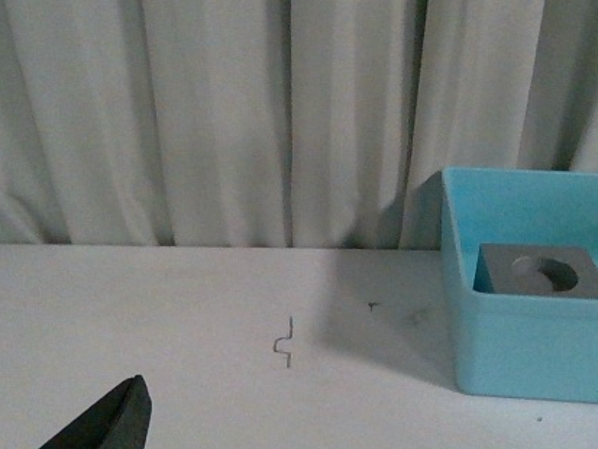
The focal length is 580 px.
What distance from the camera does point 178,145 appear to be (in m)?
0.594

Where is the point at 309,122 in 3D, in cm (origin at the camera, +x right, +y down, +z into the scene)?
(1.0, -9.9, 57.0)

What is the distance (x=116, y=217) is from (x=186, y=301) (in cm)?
14.2

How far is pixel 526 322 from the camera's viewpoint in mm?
399

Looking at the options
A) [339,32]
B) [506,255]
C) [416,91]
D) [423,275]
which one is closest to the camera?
[506,255]

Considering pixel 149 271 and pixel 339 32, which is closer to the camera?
pixel 339 32

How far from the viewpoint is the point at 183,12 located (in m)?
0.525

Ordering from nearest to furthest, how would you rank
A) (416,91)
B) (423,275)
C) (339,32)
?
(339,32), (416,91), (423,275)

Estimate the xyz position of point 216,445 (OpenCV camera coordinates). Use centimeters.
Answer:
(-6.0, 16.2, 41.5)

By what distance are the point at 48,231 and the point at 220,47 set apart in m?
0.307

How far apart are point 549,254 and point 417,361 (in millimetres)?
143

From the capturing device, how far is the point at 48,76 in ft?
1.830

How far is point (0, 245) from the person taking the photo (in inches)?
26.76

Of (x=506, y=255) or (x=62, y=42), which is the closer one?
(x=506, y=255)

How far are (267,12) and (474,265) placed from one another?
33.2cm

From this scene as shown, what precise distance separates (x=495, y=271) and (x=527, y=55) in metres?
0.211

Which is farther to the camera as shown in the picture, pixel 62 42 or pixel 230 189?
pixel 230 189

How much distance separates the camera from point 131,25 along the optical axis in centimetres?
54.9

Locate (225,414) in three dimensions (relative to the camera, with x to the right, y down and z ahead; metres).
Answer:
(-0.057, 0.148, 0.441)

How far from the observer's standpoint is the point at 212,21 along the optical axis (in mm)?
530

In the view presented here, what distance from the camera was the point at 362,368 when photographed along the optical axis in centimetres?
48.2

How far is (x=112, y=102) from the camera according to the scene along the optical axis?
57.6 centimetres

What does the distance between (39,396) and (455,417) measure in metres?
0.332
